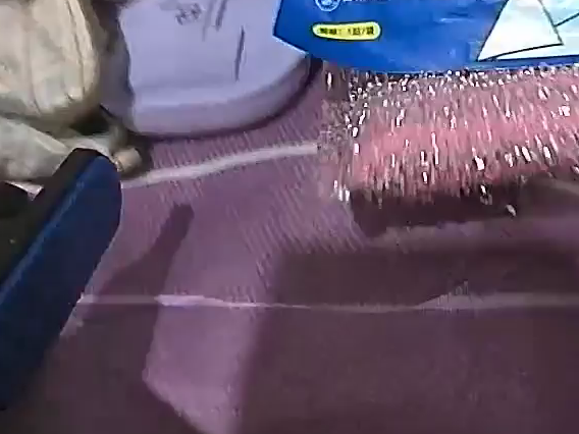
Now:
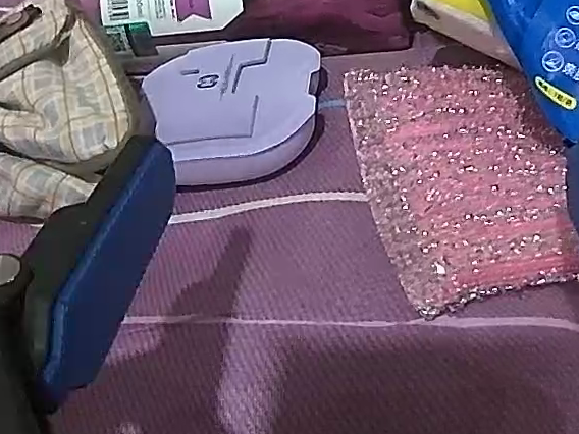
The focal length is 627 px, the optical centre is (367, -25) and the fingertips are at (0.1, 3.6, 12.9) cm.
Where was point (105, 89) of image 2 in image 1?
[72, 30]
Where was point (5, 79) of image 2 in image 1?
out of view
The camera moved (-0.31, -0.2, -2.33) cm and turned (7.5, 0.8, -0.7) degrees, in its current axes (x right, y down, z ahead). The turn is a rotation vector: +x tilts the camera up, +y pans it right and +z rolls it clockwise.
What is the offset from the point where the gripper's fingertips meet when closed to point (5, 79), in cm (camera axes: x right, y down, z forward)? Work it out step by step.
In image 1: out of view, so can't triangulate
Depth by eye ≈ 17.3 cm
Right of the camera ≈ -11.5 cm
Down from the camera ≈ 3.3 cm
From the fingertips = (right, down, depth) - fingertips = (-11.5, 3.3, 17.3) - (0.1, 3.6, 12.9) = (-11.6, -0.3, 4.4) cm
Between the fingers? no
